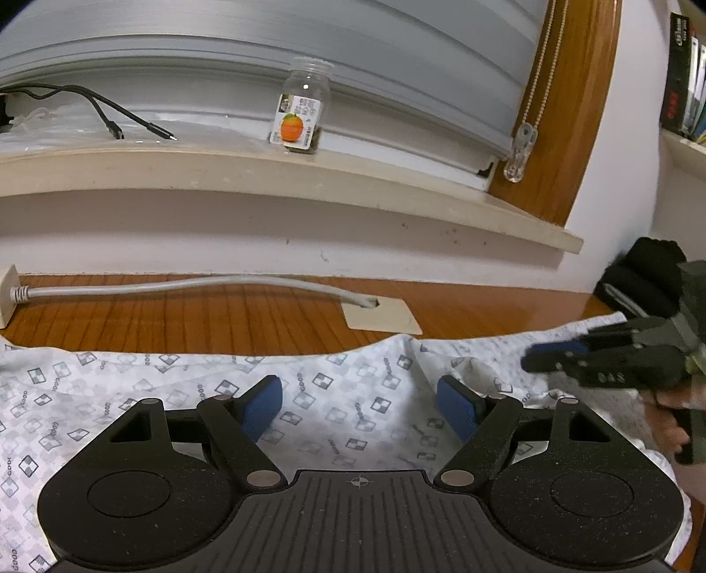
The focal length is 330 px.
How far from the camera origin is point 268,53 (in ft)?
0.755

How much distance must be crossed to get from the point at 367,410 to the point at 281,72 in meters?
0.286

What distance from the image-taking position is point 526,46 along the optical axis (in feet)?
1.033

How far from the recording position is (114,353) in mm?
146

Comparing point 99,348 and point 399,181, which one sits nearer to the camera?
point 99,348

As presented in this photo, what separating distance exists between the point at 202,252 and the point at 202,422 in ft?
0.672

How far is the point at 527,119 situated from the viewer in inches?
14.69

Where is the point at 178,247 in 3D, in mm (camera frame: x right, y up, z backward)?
(-149, 42, -238)

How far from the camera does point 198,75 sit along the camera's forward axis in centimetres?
22.7

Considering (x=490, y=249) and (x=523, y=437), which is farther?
(x=490, y=249)

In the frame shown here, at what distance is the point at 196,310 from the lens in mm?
217

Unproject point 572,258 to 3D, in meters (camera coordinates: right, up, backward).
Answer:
(0.381, 0.073, -0.512)

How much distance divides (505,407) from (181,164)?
214 mm

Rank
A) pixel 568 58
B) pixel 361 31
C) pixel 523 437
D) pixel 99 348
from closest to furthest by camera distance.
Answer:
pixel 523 437
pixel 99 348
pixel 361 31
pixel 568 58

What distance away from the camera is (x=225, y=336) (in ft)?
0.673

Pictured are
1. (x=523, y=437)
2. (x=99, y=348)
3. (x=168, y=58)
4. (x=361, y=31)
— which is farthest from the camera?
(x=361, y=31)

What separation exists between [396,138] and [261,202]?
197 mm

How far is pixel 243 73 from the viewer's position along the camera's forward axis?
0.237 meters

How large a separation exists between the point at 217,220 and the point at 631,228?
2.819 ft

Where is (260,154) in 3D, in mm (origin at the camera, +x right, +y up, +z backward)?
(-70, 99, -205)

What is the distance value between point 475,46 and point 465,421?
1.349 feet

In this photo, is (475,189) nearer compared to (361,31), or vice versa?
(361,31)

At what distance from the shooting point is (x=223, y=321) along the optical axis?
217mm
